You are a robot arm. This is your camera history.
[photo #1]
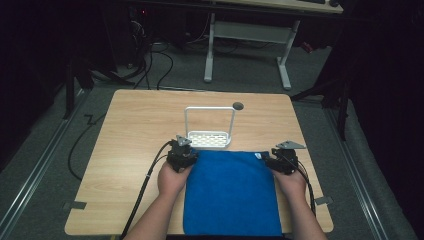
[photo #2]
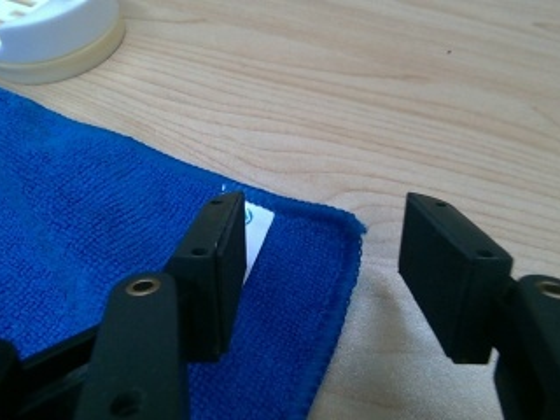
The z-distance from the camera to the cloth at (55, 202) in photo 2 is 130 millimeters.
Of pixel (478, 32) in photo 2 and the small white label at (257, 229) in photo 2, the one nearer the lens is the small white label at (257, 229) in photo 2.
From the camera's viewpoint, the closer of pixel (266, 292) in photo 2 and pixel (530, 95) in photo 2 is pixel (266, 292) in photo 2.
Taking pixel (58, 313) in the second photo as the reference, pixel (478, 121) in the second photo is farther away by 38 millimeters.
